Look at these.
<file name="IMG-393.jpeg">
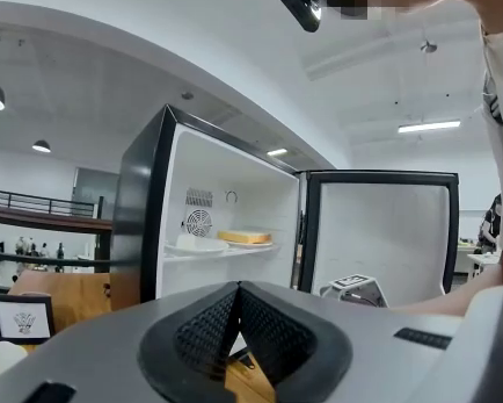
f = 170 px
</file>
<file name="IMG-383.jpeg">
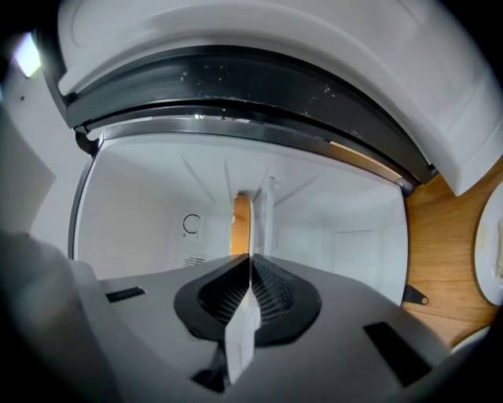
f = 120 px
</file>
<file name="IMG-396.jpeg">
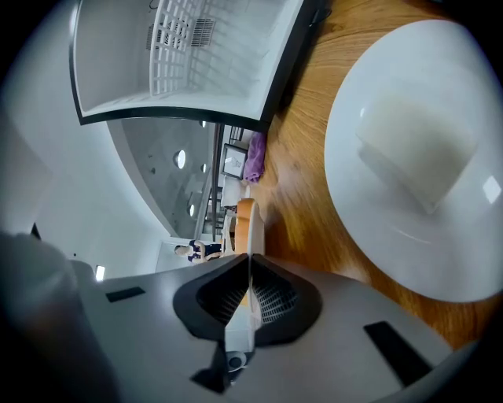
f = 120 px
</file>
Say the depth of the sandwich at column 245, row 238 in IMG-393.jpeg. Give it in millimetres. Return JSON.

{"value_mm": 413}

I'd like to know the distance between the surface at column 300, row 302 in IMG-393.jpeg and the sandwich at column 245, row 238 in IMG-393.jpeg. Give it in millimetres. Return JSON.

{"value_mm": 338}

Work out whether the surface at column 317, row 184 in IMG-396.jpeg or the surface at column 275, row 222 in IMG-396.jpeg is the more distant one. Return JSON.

{"value": "surface at column 275, row 222 in IMG-396.jpeg"}

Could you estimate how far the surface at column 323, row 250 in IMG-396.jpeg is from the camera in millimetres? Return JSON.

{"value_mm": 92}

